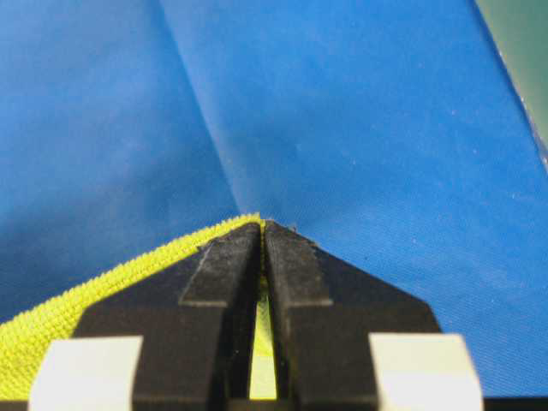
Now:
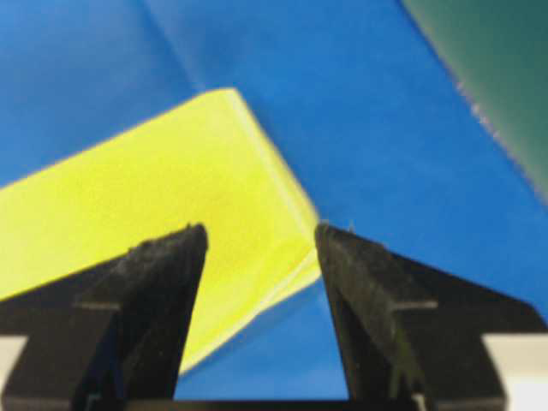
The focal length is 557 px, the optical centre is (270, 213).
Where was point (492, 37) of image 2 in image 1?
out of view
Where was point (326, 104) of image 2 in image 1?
[342, 156]
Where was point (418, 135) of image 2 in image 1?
[454, 211]
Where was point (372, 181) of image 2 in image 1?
[392, 270]
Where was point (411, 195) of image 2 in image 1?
[438, 295]
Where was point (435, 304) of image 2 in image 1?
on the gripper
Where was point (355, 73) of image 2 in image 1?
[383, 116]
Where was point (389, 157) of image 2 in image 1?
[415, 238]
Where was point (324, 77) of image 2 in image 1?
[343, 118]
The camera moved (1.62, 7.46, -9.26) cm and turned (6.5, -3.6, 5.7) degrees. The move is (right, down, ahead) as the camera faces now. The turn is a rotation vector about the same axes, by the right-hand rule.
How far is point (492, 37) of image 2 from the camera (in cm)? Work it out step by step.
In image 1: out of view, so can't triangulate
Depth ~ 41.4 cm
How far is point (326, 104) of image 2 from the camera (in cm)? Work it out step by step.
In image 1: (342, 156)
Lens distortion: small
Corrected for the turn = (342, 156) rotated by (-6.5, 3.6, -5.7) degrees = (374, 210)
Disparity in y = 210 - 104 = 106 px
Pixels from centre = 210 - 213 = -3 px
Depth = (focal length * move down - pixels from centre * move ahead) / disparity = (557 * 7.46 - (-3) * (-9.26)) / 106 = (4155.22 - 27.78) / 106 = 4127.44 / 106 = 38.9 cm
